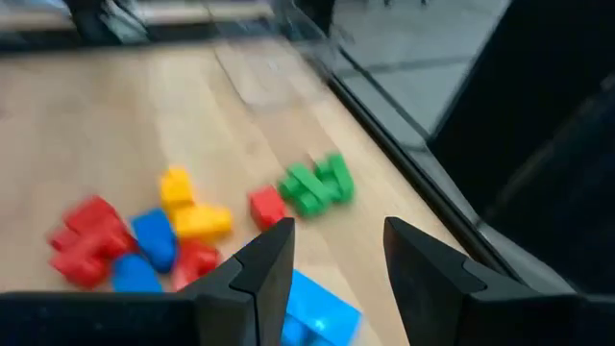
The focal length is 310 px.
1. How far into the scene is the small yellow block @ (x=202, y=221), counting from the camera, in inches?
12.5 in.
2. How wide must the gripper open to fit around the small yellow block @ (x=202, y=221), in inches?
1.4 in.
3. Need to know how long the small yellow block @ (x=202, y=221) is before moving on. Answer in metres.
0.058 m.
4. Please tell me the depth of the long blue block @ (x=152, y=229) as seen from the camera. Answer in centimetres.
30.4 cm.
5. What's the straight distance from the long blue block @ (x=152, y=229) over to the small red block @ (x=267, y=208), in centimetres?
11.7 cm.
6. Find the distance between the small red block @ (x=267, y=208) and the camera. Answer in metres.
0.341 m.
